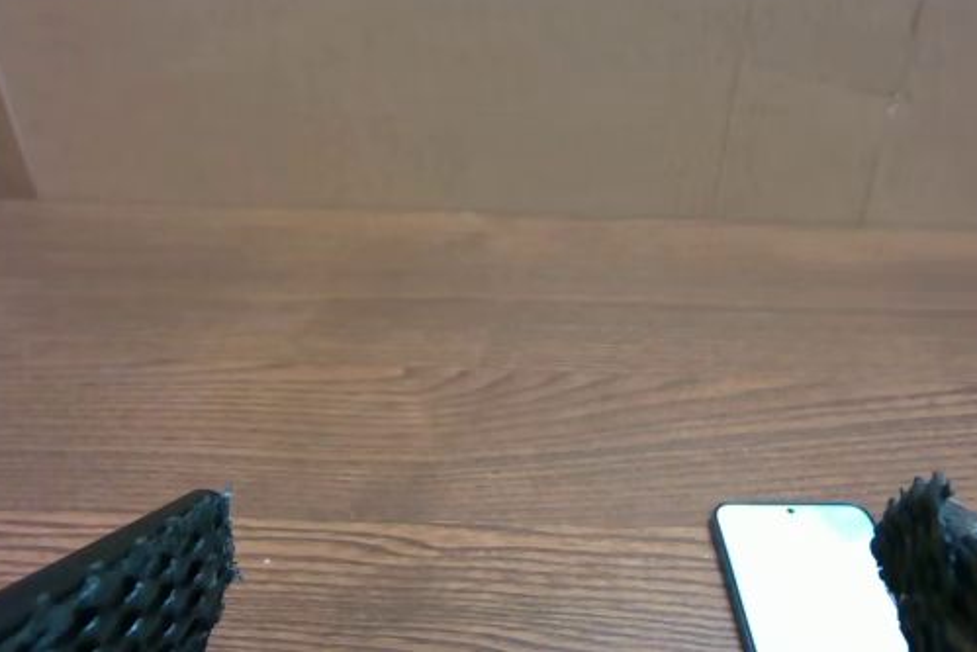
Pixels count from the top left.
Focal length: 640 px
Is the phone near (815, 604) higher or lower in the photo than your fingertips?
The phone near (815, 604) is lower in the photo.
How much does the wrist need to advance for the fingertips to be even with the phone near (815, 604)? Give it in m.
0.112 m.
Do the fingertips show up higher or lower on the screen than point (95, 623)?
The fingertips are higher in the camera image.
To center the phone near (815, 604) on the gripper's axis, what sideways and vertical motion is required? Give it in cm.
Move 11.6 cm to the right and 15.9 cm down.
